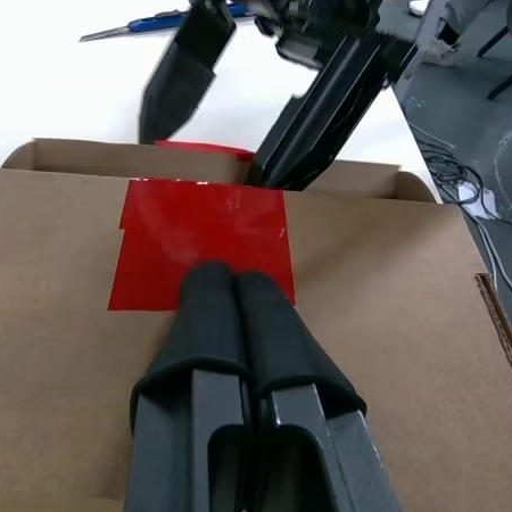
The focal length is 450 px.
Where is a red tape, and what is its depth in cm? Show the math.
Location: (204, 244)
Edges: (121, 244), (289, 244)
Size in pixels = 289 - 121 = 168 px
Physical size ≈ 4.6 cm
Depth = focal length × physical size / size in pixels = 450 × 4.6 / 168 = 12.3 cm
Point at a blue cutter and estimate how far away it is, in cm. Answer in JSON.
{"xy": [158, 22], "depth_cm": 34.6}
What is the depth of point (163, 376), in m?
0.065
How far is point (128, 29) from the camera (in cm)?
34.8
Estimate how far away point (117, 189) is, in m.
0.138
